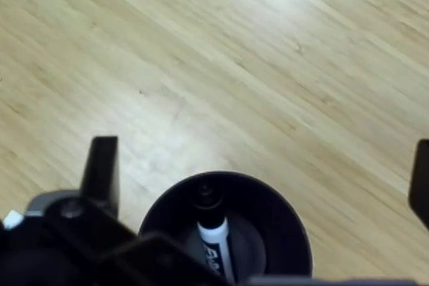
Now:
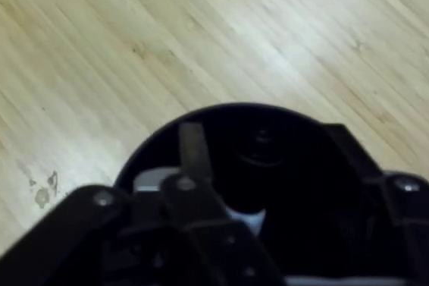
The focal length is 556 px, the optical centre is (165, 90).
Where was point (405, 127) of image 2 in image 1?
[342, 102]
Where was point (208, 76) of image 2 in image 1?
[196, 98]
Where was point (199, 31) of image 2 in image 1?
[183, 66]
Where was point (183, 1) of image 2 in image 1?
[167, 45]
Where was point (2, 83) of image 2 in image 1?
[56, 137]
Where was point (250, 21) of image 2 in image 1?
[217, 49]
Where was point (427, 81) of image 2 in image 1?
[354, 63]
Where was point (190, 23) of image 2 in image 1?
[175, 61]
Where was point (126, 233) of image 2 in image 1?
on the gripper
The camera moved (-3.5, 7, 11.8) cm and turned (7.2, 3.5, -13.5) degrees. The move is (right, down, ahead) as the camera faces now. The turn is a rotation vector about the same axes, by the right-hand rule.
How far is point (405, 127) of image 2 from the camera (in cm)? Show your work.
Match in image 1: (342, 102)
Lens distortion: small
Corrected for the turn = (342, 102) rotated by (-7.2, -3.5, 13.5) degrees = (292, 208)
Parallax in x = 292 - 405 = -113 px
Pixels from centre = 292 - 165 = 127 px
Depth = (focal length × move right - pixels from centre × move ahead) / parallax = (556 × (-3.5) - 127 × 11.8) / (-113) = (-1946 - 1498.6) / (-113) = -3444.6 / (-113) = 30.5 cm
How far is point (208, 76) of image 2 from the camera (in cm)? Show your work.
Match in image 1: (196, 98)
Lens distortion: small
Corrected for the turn = (196, 98) rotated by (-7.2, -3.5, 13.5) degrees = (151, 171)
Parallax in y = 171 - 76 = 95 px
Pixels from centre = 171 - 90 = 81 px
Depth = (focal length × move down - pixels from centre × move ahead) / parallax = (556 × 7 - 81 × 11.8) / 95 = (3892 - 955.8) / 95 = 2936.2 / 95 = 30.9 cm
